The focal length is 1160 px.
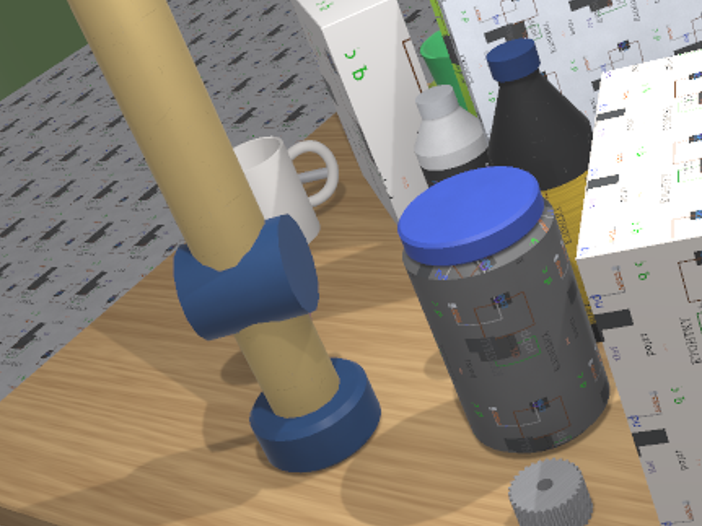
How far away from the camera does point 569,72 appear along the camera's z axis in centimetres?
77.8

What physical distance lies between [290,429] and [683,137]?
32.8cm

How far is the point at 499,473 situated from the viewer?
0.674 meters

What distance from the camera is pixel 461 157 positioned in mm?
869

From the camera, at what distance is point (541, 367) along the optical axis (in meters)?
0.641

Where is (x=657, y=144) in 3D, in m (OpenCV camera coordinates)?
(0.137, -0.053, 0.514)

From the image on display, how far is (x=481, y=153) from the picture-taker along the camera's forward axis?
2.871 feet

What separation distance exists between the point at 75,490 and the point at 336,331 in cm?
21.8

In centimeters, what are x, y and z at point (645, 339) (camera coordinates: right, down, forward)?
(12.2, 3.2, 47.3)

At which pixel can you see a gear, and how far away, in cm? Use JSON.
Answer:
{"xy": [551, 500], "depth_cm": 60.5}

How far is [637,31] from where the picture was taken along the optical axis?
2.518ft

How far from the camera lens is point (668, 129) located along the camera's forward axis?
0.522 meters

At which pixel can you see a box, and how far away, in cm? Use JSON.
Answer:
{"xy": [367, 75], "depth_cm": 89.8}

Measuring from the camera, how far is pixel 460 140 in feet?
2.844
